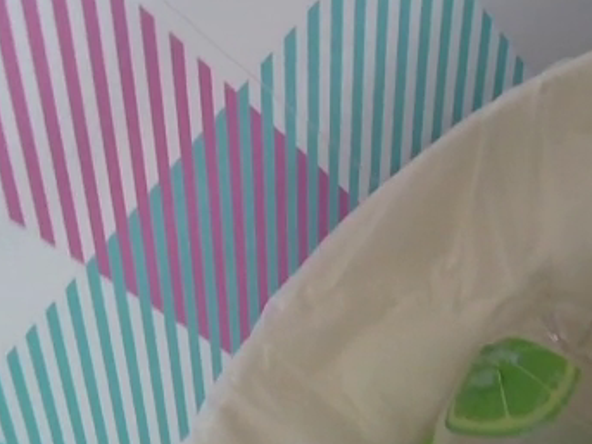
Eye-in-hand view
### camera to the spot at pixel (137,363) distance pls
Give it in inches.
The camera is 11.3 inches from the spot at pixel (137,363).

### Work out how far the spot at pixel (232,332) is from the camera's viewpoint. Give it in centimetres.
Its depth is about 29.4 centimetres.

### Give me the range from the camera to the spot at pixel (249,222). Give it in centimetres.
27.5 centimetres or so.

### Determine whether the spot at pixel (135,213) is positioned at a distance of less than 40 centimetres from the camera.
yes

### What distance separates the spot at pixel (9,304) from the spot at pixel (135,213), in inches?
Estimated: 2.3 inches.

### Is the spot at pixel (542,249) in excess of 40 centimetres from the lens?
no

